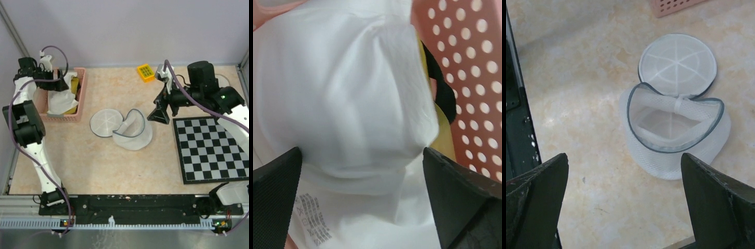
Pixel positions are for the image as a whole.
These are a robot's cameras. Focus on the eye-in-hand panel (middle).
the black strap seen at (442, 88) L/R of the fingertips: right
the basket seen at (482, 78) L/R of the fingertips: right
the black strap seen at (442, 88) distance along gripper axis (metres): 0.051
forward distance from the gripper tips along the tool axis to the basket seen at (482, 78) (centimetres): 5.2
